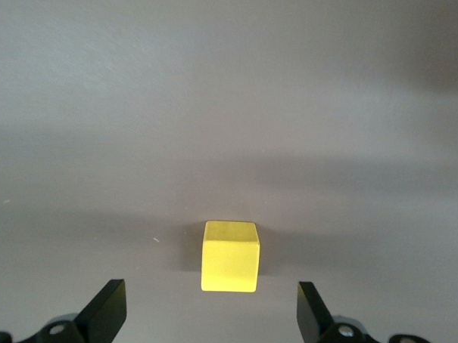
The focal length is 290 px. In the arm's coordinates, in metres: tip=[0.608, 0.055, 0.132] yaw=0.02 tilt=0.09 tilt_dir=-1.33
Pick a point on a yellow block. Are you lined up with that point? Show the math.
Yellow block: at (230, 242)
Going straight down, the gripper lands at: (218, 214)
Offset right in the image ≈ 0.011 m
Offset up in the image ≈ -0.011 m
Image right, in the arm's axes = (cos(yaw), sin(yaw)) = (cos(0.02), sin(0.02)) = (1.000, 0.020)
Image up, in the arm's axes = (-sin(yaw), cos(yaw)) = (-0.020, 1.000)
Move = offset right * image right + offset up * image up = 0.011 * (1.000, 0.020) + (-0.011) * (-0.020, 1.000) = (0.011, -0.011) m
Target = tip + move = (0.608, 0.055) + (0.011, -0.011) = (0.619, 0.044) m
Distance to move = sqrt(0.011^2 + (-0.011)^2) = 0.016 m
Lined up (within 0.02 m)? 0.016 < 0.02, so yes
